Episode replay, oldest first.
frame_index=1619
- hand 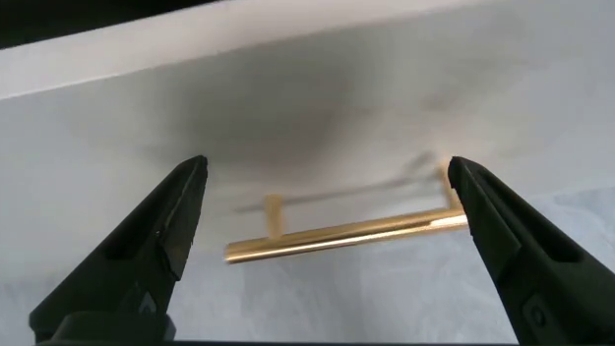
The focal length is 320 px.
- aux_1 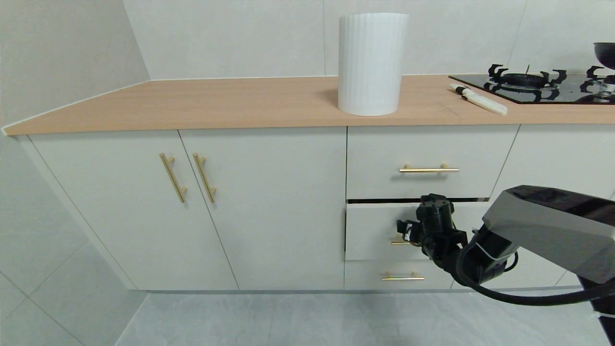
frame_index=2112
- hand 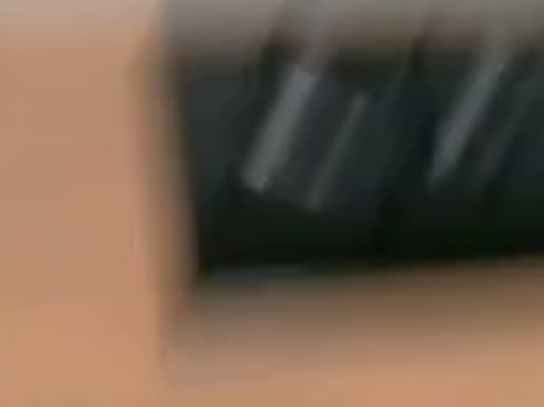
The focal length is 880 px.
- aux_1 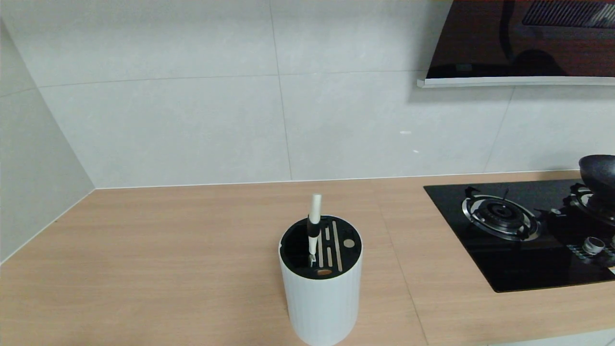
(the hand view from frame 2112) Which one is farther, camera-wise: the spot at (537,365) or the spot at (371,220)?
the spot at (371,220)
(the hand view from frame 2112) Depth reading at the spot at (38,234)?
498 mm
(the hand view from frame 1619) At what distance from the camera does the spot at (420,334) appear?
545 mm
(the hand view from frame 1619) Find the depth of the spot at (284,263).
632 mm
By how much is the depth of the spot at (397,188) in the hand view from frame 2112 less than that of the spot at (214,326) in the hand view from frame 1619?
87 mm
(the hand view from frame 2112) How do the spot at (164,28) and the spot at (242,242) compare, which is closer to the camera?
the spot at (242,242)
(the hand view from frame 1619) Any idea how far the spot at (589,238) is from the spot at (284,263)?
539 mm
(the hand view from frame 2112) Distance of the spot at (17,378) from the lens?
416 mm
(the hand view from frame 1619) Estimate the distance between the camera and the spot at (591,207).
566 mm
